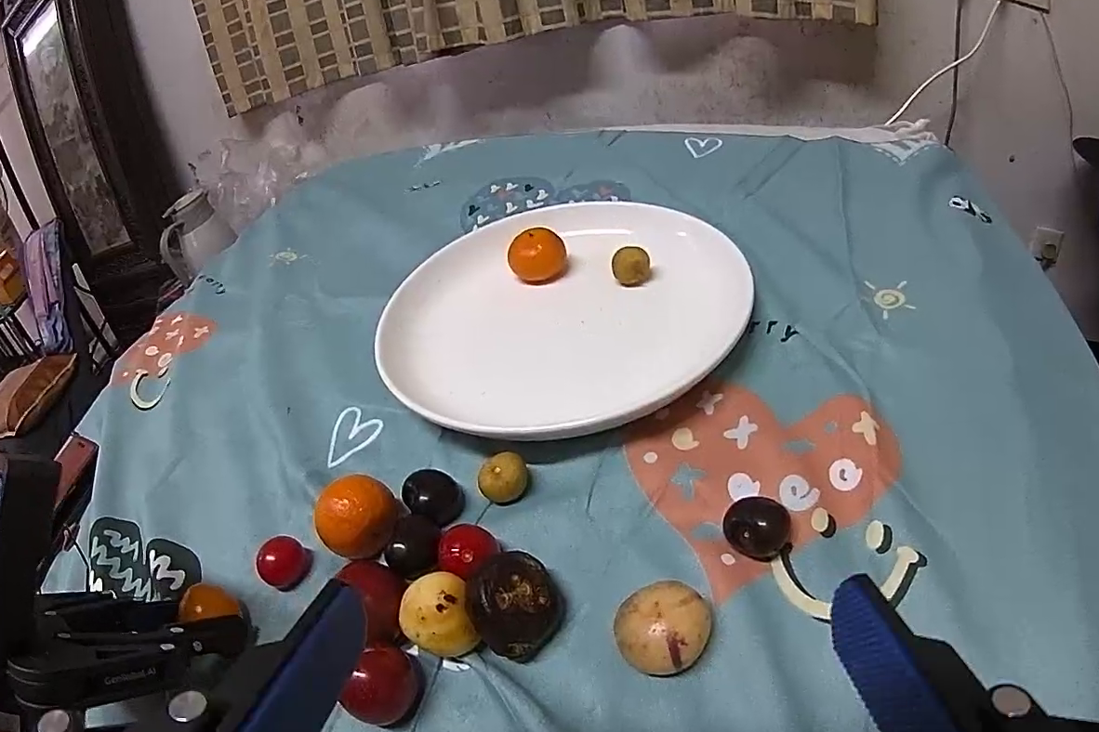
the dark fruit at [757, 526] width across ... 3.2 cm
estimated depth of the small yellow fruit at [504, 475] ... 29.4 cm
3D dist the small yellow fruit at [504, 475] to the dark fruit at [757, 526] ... 13.0 cm
